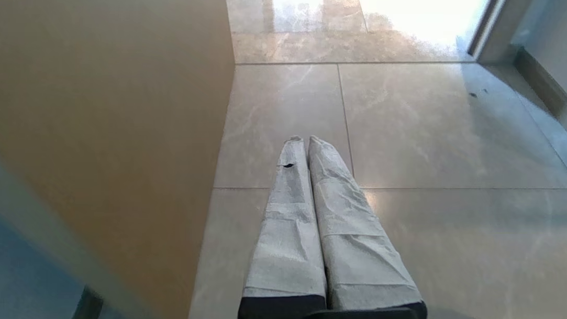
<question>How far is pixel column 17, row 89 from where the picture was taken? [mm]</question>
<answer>It's roughly 271 mm from the lens.</answer>
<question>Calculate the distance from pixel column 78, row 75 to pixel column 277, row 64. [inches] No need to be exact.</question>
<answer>Roughly 41 in in a straight line.</answer>
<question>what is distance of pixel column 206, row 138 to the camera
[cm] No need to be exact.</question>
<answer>It's 87 cm away.</answer>
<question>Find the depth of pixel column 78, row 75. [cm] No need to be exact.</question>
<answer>35 cm or so.</answer>
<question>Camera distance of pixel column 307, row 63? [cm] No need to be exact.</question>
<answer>Around 134 cm.</answer>
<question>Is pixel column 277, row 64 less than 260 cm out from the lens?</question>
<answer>Yes.</answer>
